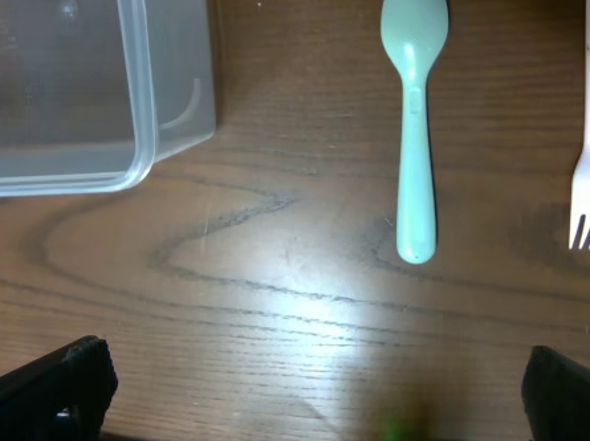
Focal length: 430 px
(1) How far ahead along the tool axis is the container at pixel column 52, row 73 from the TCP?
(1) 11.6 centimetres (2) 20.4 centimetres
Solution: 2
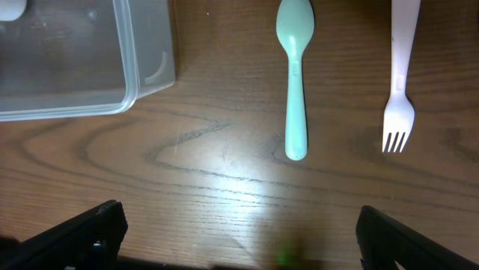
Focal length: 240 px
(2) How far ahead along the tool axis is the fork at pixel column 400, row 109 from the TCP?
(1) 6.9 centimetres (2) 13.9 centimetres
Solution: 2
